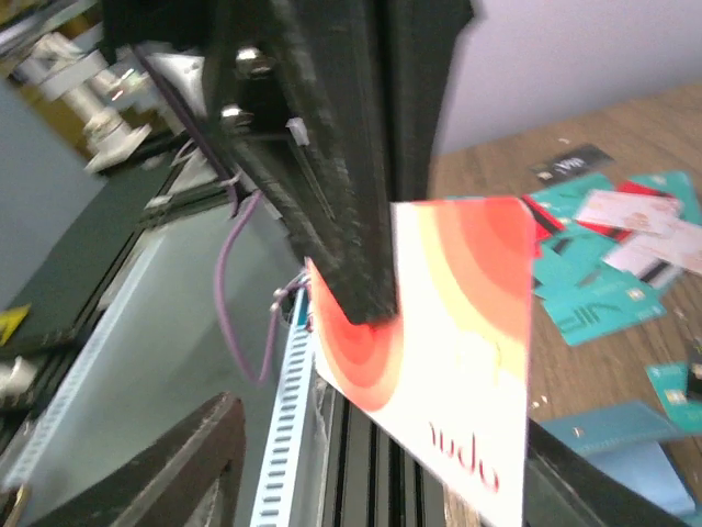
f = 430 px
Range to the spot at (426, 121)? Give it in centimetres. 9.0 cm
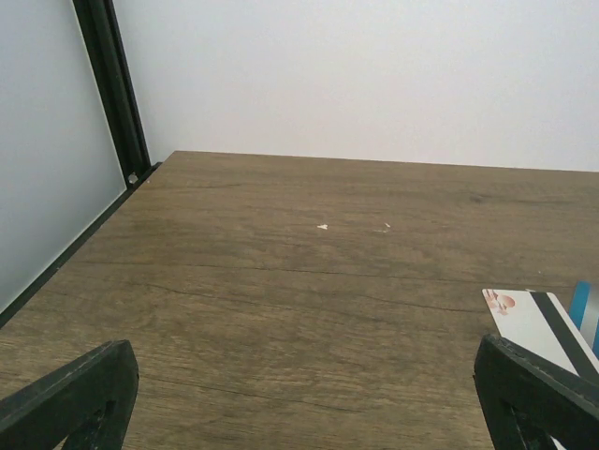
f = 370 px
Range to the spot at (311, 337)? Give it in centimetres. 24.4 cm
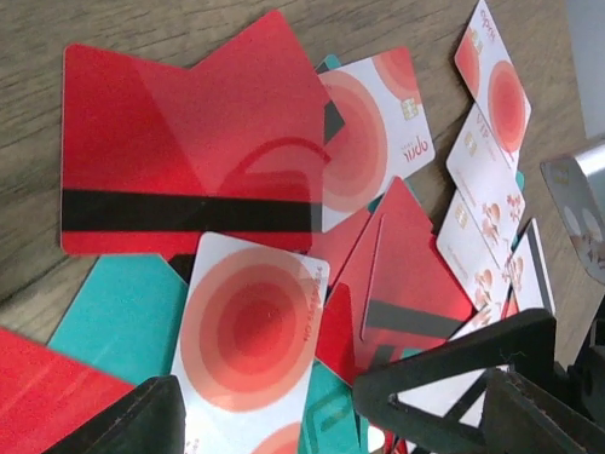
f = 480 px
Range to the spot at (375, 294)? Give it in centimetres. 19.8 cm
